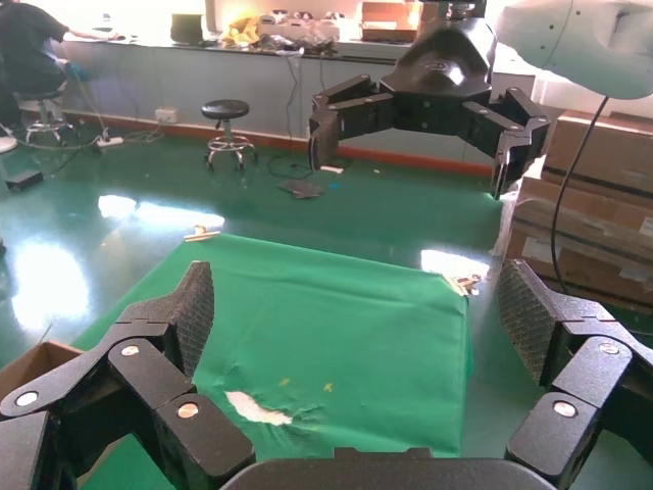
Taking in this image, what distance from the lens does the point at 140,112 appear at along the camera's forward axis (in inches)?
148.04

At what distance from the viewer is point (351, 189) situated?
2.870 m

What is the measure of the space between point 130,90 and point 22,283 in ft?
7.254

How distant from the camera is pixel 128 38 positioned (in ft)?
11.536

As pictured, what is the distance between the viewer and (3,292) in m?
1.958

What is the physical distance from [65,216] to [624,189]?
274.0 cm

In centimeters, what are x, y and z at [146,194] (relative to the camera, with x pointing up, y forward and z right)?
(31.5, 278.8, -112.8)

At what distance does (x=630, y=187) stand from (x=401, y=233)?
42.93 inches

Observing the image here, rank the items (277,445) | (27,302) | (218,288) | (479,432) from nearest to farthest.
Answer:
1. (277,445)
2. (218,288)
3. (479,432)
4. (27,302)

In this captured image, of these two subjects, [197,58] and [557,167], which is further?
[197,58]

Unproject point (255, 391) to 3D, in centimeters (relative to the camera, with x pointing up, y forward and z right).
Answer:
(-20.5, 61.8, -9.9)

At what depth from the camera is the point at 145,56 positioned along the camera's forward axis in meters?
3.466

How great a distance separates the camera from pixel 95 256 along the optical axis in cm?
220.2

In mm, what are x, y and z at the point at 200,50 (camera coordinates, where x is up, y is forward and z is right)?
(1444, 3308, -935)

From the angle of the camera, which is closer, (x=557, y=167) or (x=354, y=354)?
(x=354, y=354)

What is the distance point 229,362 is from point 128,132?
3.615 metres

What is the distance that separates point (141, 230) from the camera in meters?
2.431

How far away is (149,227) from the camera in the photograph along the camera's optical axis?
2.460m

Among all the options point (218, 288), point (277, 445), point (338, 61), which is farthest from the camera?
point (338, 61)

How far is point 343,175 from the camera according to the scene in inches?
120.29

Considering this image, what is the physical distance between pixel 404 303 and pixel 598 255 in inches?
53.69

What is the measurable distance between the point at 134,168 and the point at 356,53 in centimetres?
171.3

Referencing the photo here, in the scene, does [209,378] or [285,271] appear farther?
[285,271]
